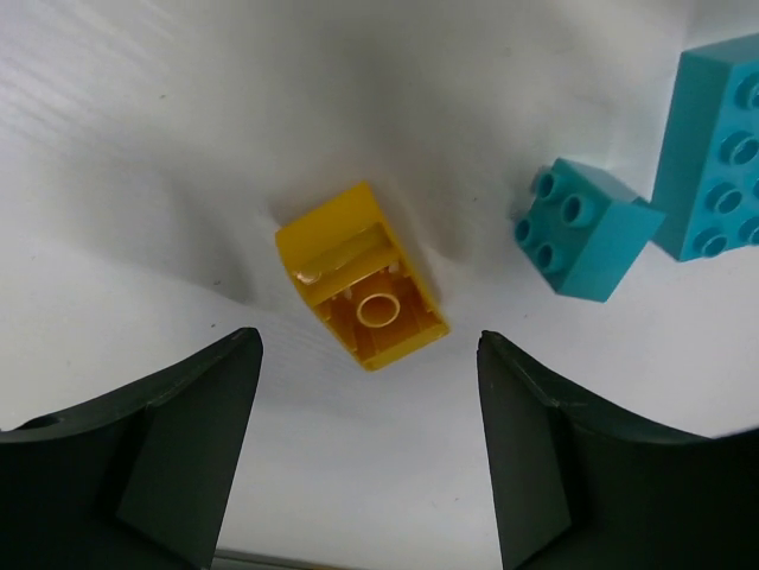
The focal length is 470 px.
> Give the lateral move that would center the gripper on the chunky cyan studded plastic brick at (586, 228). No need to be exact.
About 6 centimetres to the right, I think.
